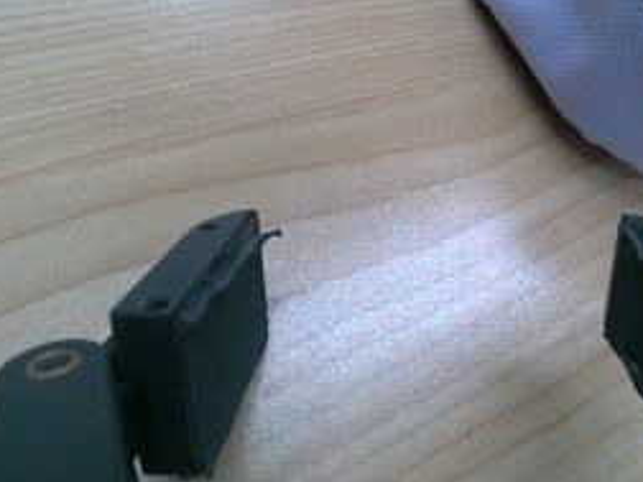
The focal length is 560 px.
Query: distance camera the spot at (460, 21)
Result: 0.158 m or so.
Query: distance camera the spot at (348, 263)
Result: 0.116 m or so.
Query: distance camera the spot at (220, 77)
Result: 0.137 m or so.
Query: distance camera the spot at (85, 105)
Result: 0.128 m or so.
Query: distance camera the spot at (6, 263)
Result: 0.109 m or so.
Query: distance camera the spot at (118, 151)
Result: 0.123 m or so.
